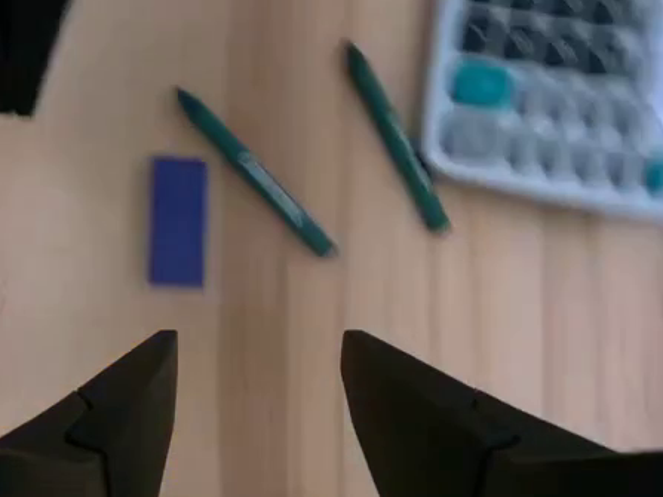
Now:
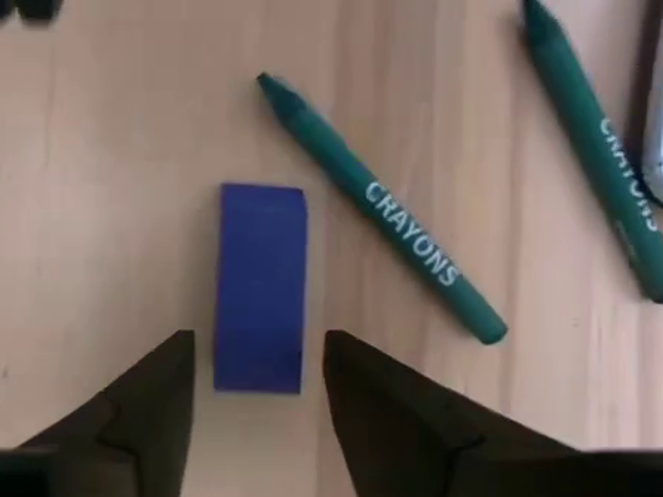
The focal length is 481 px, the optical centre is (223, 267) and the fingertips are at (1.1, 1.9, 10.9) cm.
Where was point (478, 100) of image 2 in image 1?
[318, 105]
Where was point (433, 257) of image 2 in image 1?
[285, 200]
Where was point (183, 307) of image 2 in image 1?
[127, 234]
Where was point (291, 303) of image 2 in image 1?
[196, 230]
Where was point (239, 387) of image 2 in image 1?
[165, 281]
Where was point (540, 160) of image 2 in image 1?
[359, 141]
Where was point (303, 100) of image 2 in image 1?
[203, 103]
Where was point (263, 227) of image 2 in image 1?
[179, 185]
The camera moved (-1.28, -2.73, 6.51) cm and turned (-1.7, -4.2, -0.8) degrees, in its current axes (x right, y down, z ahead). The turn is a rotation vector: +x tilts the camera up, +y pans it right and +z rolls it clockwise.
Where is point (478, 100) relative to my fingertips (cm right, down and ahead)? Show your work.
In image 1: (318, 105)
Lens distortion: small
With the camera's turn undone = (318, 105) rotated by (1.7, 4.2, 0.8) degrees = (359, 88)
Parallax in x = 359 − 478 = -119 px
Pixels from centre = 359 − 223 = 136 px
Depth = (focal length × move right − pixels from centre × move ahead) ÷ parallax = (481 × (-1.28) − 136 × 6.51) ÷ (-119) = (-615.68 − 885.36) ÷ (-119) = -1501.04 ÷ (-119) = 12.6 cm
Right of the camera = (x − centre x) × depth ÷ focal length = (478 − 223) × 12.6 ÷ 481 = 6.7 cm
Down from the camera = (y − centre y) × depth ÷ focal length = (100 − 267) × 12.6 ÷ 481 = -4.4 cm
Offset = (right, down, depth) − fingertips = (6.7, -4.4, 12.6) − (1.1, 1.9, 10.9) = (5.6, -6.3, 1.7) cm
Between the fingers? no
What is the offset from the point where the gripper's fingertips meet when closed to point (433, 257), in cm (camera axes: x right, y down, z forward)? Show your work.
In image 1: (285, 200)
Lens distortion: small
With the camera's turn undone = (285, 200) rotated by (1.7, 4.2, 0.8) degrees = (323, 186)
Parallax in x = 323 − 433 = -110 px
Pixels from centre = 323 − 223 = 100 px
Depth = (focal length × move right − pixels from centre × move ahead) ÷ parallax = (481 × (-1.28) − 100 × 6.51) ÷ (-110) = (-615.68 − 651) ÷ (-110) = -1266.68 ÷ (-110) = 11.5 cm
Right of the camera = (x − centre x) × depth ÷ focal length = (433 − 223) × 11.5 ÷ 481 = 5.0 cm
Down from the camera = (y − centre y) × depth ÷ focal length = (257 − 267) × 11.5 ÷ 481 = -0.2 cm
Offset = (right, down, depth) − fingertips = (5.0, -0.2, 11.5) − (1.1, 1.9, 10.9) = (3.9, -2.1, 0.6) cm
Between the fingers? maybe
